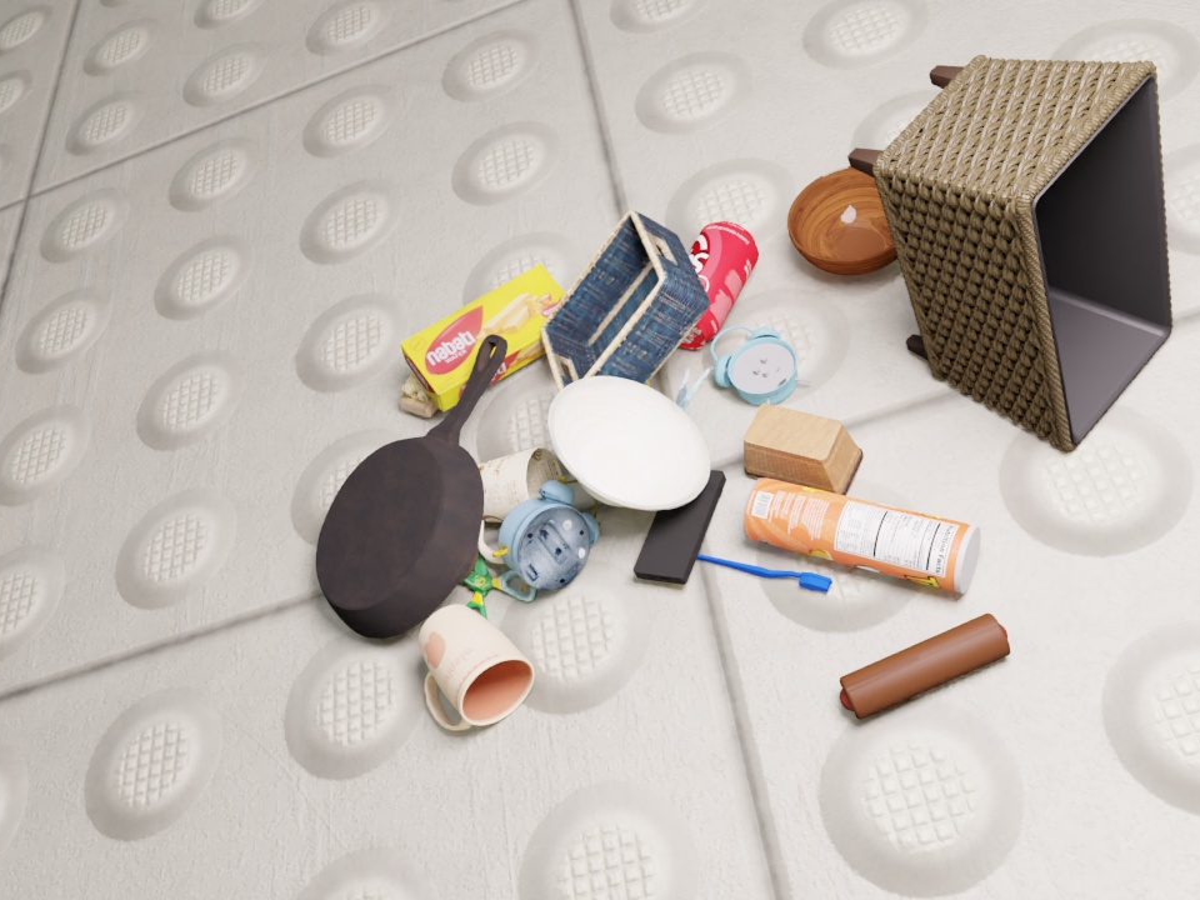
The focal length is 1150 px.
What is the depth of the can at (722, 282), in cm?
130.4
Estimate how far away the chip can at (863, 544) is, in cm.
107.3
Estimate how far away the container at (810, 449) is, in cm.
114.8
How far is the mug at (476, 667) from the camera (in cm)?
112.4
